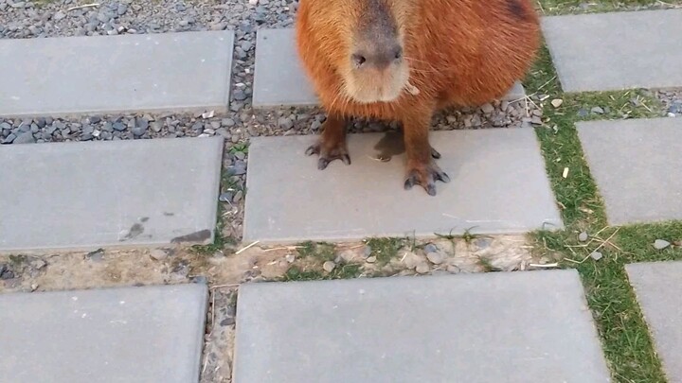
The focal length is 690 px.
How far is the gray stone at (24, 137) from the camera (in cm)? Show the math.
Endpoints: (12, 142), (35, 140)
Physical size ≈ 8.7 cm
Size in pixels = √((35 - 12)² + (142 - 140)²) = 23 px
Depth = focal length · physical size / size in pixels = 690 · 8.7 / 23 = 261.0 cm
